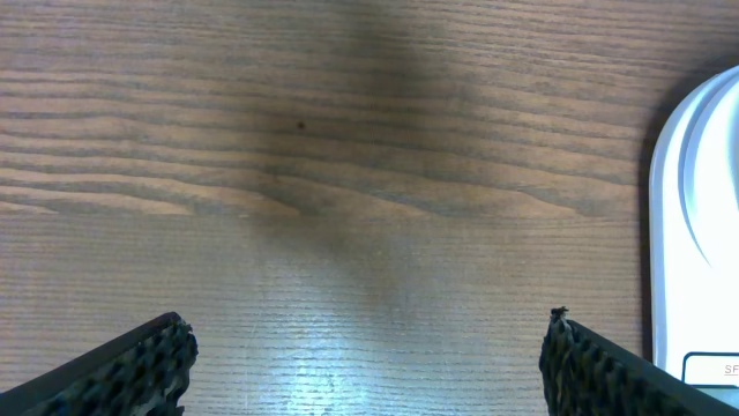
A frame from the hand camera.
(1) How far ahead, along the approach direction, is the white digital scale near 694,179 from the gripper fingers?
Options: 16.5 centimetres | 24.9 centimetres | 10.9 centimetres
Solution: 10.9 centimetres
(2) distance left right from fingers to the white digital scale near 694,179?
Options: left by 16.8 centimetres | right by 16.8 centimetres
Solution: right by 16.8 centimetres
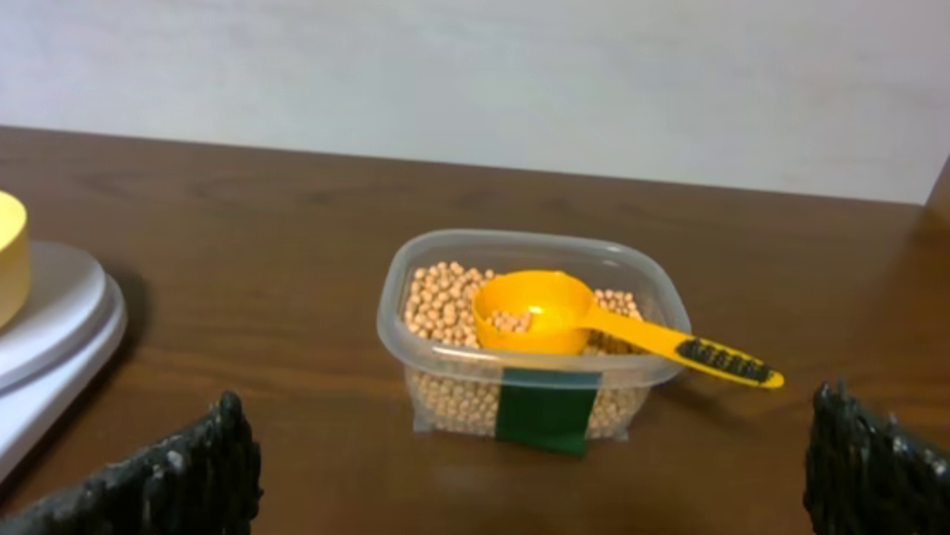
(3) How far ahead, along the approach direction, is the yellow scoop near 547,294 from the gripper fingers?
Options: 12.6 centimetres | 63.1 centimetres | 36.8 centimetres | 21.5 centimetres
Solution: 21.5 centimetres
(4) distance left right from fingers to the yellow scoop near 547,294?
Solution: right by 1.4 centimetres
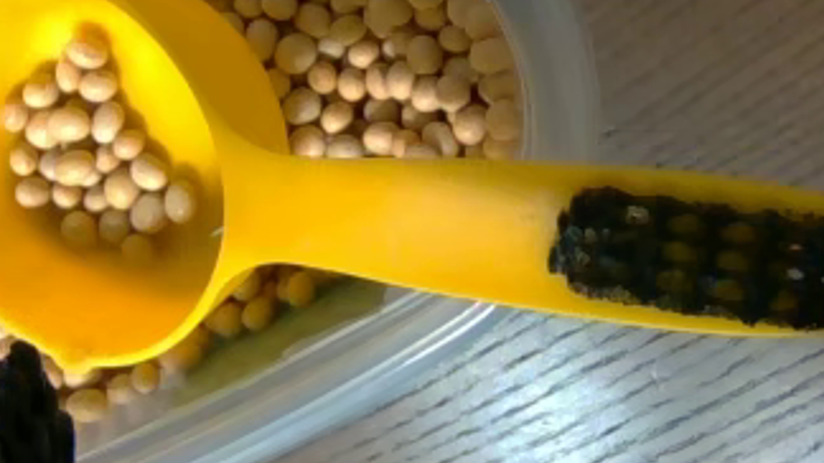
(5) How far ahead, along the approach direction, is the yellow scoop near 428,225 from the gripper fingers?
Options: 2.8 centimetres | 12.1 centimetres | 5.9 centimetres
Solution: 2.8 centimetres
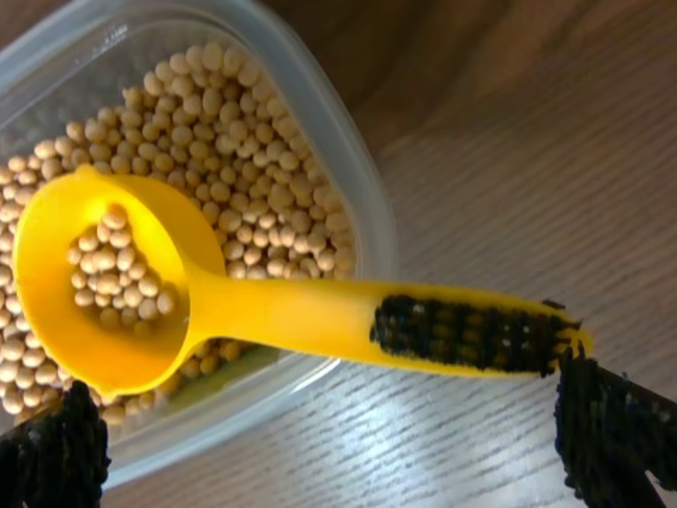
(6) How far ahead, along the approach direction, is the yellow scoop near 484,337 from the gripper fingers?
Options: 3.9 centimetres | 1.9 centimetres | 0.9 centimetres
Solution: 1.9 centimetres
